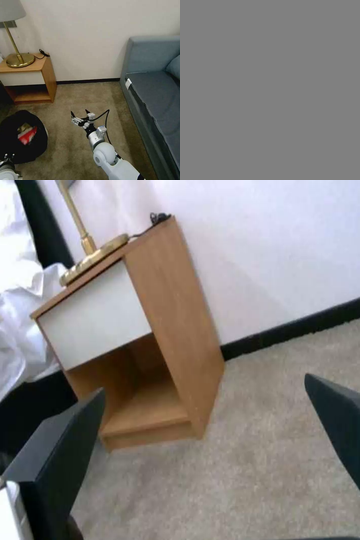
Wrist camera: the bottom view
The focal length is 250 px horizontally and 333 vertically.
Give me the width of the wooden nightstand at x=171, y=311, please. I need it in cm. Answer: 50 centimeters
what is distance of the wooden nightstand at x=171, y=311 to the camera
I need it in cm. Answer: 68 centimeters
